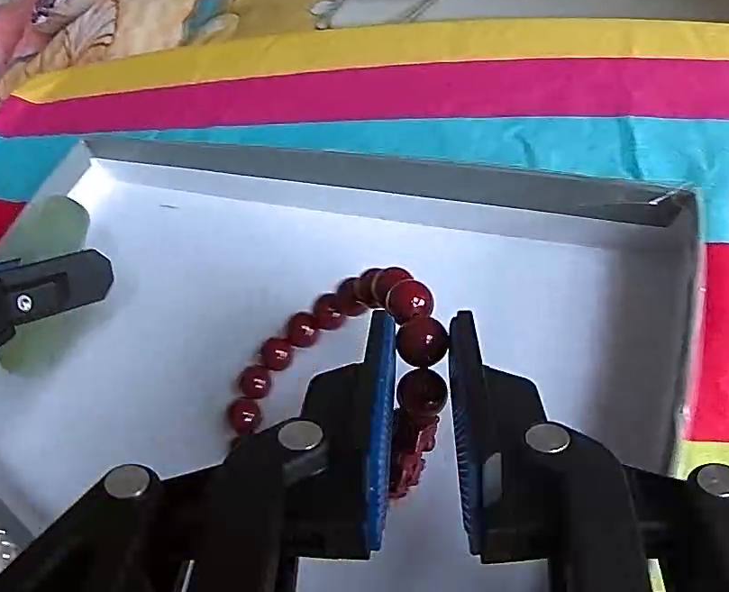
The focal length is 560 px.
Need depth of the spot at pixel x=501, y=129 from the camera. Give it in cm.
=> 21.6 centimetres
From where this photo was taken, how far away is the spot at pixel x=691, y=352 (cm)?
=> 11.2 centimetres
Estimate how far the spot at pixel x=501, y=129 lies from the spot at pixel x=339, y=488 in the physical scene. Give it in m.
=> 0.180 metres
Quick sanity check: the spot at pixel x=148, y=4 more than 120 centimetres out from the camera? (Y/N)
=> N
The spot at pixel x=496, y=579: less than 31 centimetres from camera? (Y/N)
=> Y
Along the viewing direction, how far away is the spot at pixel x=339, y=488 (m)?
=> 0.076 metres
